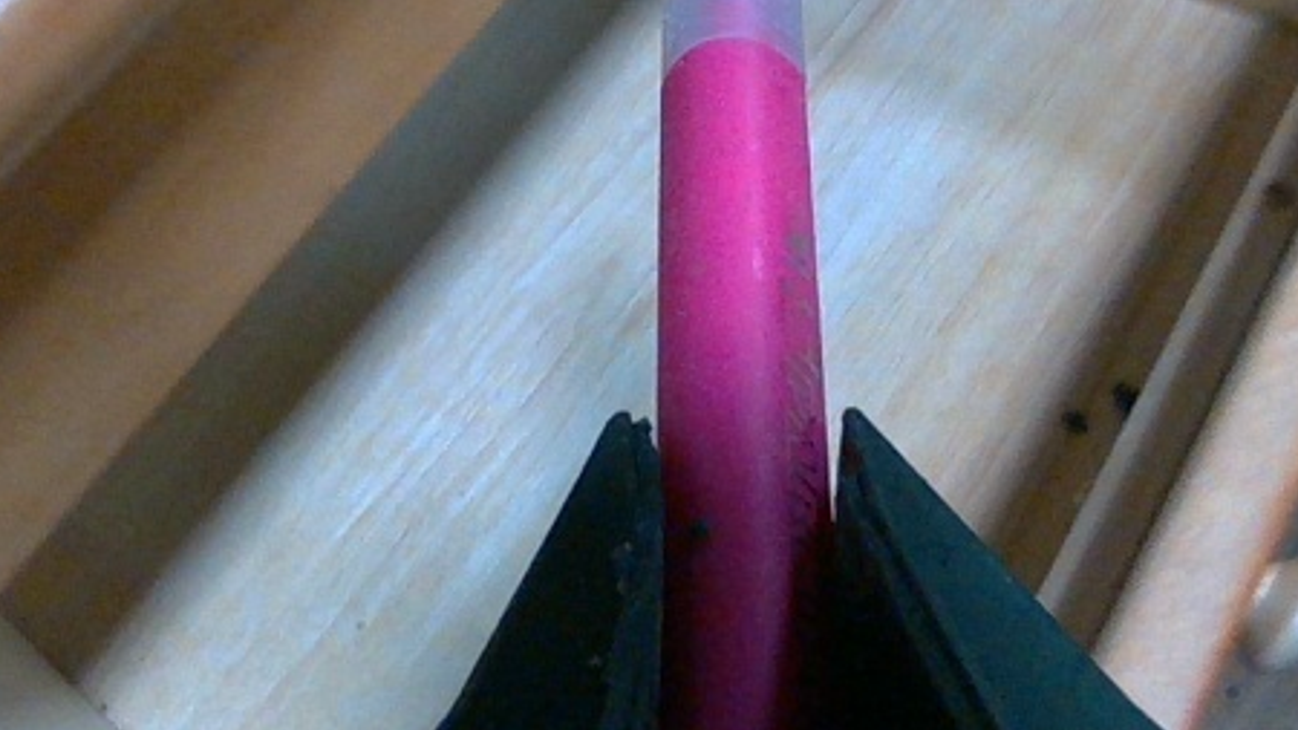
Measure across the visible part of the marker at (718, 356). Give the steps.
Physical size ~ 1.4 cm
Edges: (659, 359), (821, 353)
Size in pixels = sqrt((821 - 659)**2 + (359 - 353)**2) = 162 px
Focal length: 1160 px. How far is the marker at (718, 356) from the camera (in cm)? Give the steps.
Distance from the camera = focal length * physical size / size in pixels = 1160 * 1.4 / 162 = 10.0 cm
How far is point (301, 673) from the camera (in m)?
0.291
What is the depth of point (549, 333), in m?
0.331
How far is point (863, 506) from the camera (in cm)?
8.4
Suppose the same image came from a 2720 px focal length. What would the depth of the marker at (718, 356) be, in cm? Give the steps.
Distance from the camera = focal length * physical size / size in pixels = 2720 * 1.4 / 162 = 23.5 cm
